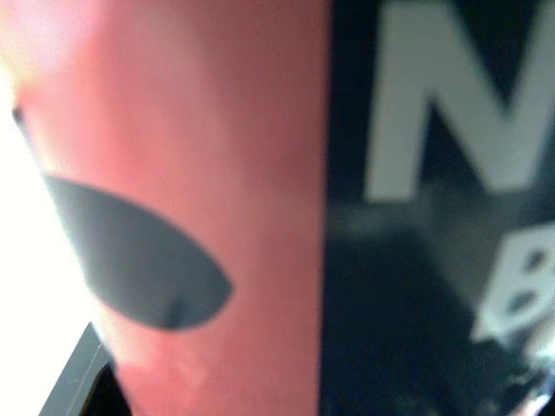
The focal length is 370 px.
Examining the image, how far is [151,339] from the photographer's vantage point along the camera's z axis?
56 millimetres

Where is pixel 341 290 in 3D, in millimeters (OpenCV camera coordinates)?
(8, 10, 46)

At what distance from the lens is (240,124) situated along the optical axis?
0.04 meters

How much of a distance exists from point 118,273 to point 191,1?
36 millimetres

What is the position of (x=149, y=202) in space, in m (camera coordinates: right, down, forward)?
(-0.015, -0.001, 0.045)

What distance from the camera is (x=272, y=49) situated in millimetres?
36

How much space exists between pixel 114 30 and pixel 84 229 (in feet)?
0.09

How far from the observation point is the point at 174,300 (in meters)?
0.05

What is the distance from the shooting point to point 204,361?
0.06 metres

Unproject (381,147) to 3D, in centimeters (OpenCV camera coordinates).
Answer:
(1.1, -0.6, 3.9)

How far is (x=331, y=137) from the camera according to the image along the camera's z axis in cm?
3.9

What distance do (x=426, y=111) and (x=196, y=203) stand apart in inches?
1.07

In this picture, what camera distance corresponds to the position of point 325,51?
3.5 centimetres

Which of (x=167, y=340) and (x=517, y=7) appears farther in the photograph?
(x=167, y=340)

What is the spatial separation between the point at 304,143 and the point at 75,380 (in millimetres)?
55

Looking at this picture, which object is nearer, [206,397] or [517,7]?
[517,7]

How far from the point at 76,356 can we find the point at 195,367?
0.080 ft

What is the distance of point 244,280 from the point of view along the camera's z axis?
4.7 cm

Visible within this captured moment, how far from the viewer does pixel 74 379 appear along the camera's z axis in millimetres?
61

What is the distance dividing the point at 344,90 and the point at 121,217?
3.1cm

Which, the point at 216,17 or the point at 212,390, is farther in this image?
the point at 212,390
